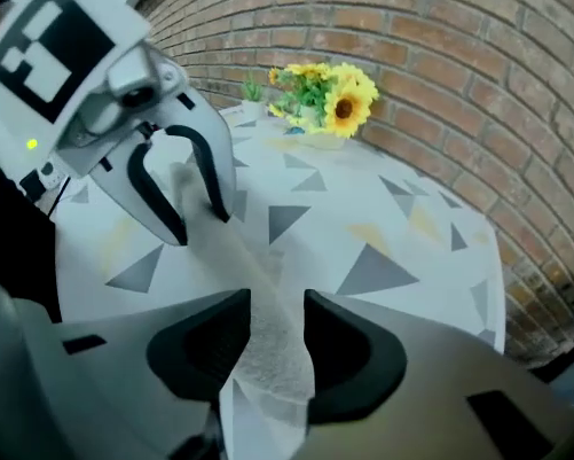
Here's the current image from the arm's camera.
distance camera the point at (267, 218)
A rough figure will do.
Somewhere near 214 mm.
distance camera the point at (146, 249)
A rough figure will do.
Somewhere near 166 mm.
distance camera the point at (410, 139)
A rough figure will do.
Somewhere near 302 mm.
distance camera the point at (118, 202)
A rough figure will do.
Somewhere near 95 mm.
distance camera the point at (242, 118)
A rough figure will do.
Somewhere near 408 mm.
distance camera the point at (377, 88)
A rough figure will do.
Somewhere near 275 mm.
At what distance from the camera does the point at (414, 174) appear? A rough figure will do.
Maybe 325 mm.
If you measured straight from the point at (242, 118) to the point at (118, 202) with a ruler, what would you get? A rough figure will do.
They're about 425 mm apart.
